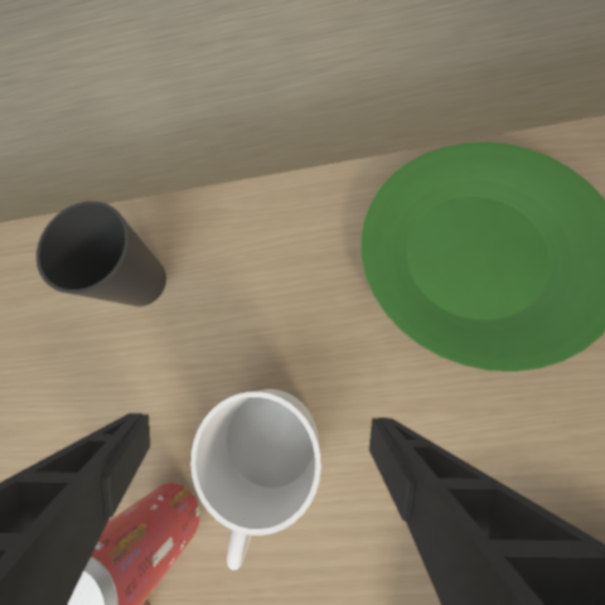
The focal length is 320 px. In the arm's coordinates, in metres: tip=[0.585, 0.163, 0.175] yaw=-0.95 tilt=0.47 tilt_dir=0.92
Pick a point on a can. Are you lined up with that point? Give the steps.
Can: pixel (139, 547)
Going straight down, the gripper lands at: (286, 406)
Error right in the image ~ -0.089 m
Error up in the image ~ -0.084 m
Image right, in the arm's axes = (cos(yaw), sin(yaw)) = (cos(-0.95), sin(-0.95)) = (0.582, -0.813)
Image up, in the arm's axes = (-sin(yaw), cos(yaw)) = (0.813, 0.582)
Move = error right * image right + error up * image up = -0.089 * (0.582, -0.813) + (-0.084) * (0.813, 0.582) = (-0.120, 0.023) m
New position = tip + move = (0.585, 0.163) + (-0.120, 0.023) = (0.465, 0.186) m
Distance to move = sqrt((-0.120)**2 + 0.023**2) = 0.122 m
Lined up (within 0.02 m)? 0.122 >= 0.02, so no
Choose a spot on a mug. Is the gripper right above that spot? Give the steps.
Mug: pixel (256, 465)
Going straight down, the gripper lands at: (286, 406)
Error right in the image ~ -0.034 m
Error up in the image ~ -0.057 m
Image right, in the arm's axes = (cos(yaw), sin(yaw)) = (cos(-0.95), sin(-0.95)) = (0.582, -0.813)
Image up, in the arm's axes = (-sin(yaw), cos(yaw)) = (0.813, 0.582)
Move = error right * image right + error up * image up = -0.034 * (0.582, -0.813) + (-0.057) * (0.813, 0.582) = (-0.066, -0.006) m
New position = tip + move = (0.585, 0.163) + (-0.066, -0.006) = (0.519, 0.157) m
Distance to move = sqrt((-0.066)**2 + (-0.006)**2) = 0.066 m
Lined up (within 0.02 m)? 0.066 >= 0.02, so no
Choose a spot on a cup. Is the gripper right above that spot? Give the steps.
Cup: pixel (95, 252)
Going straight down, the gripper lands at: (286, 406)
Error right in the image ~ -0.189 m
Error up in the image ~ 0.134 m
Image right, in the arm's axes = (cos(yaw), sin(yaw)) = (cos(-0.95), sin(-0.95)) = (0.582, -0.813)
Image up, in the arm's axes = (-sin(yaw), cos(yaw)) = (0.813, 0.582)
Move = error right * image right + error up * image up = -0.189 * (0.582, -0.813) + 0.134 * (0.813, 0.582) = (-0.001, 0.232) m
New position = tip + move = (0.585, 0.163) + (-0.001, 0.232) = (0.584, 0.395) m
Distance to move = sqrt((-0.001)**2 + 0.232**2) = 0.232 m
Lined up (within 0.02 m)? 0.232 >= 0.02, so no
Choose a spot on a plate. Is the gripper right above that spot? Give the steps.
Plate: pixel (495, 256)
Going straight down, the gripper lands at: (286, 406)
Error right in the image ~ 0.190 m
Error up in the image ~ 0.133 m
Image right, in the arm's axes = (cos(yaw), sin(yaw)) = (cos(-0.95), sin(-0.95)) = (0.582, -0.813)
Image up, in the arm's axes = (-sin(yaw), cos(yaw)) = (0.813, 0.582)
Move = error right * image right + error up * image up = 0.190 * (0.582, -0.813) + 0.133 * (0.813, 0.582) = (0.219, -0.077) m
New position = tip + move = (0.585, 0.163) + (0.219, -0.077) = (0.804, 0.086) m
Distance to move = sqrt(0.219**2 + (-0.077)**2) = 0.232 m
Lined up (within 0.02 m)? 0.232 >= 0.02, so no
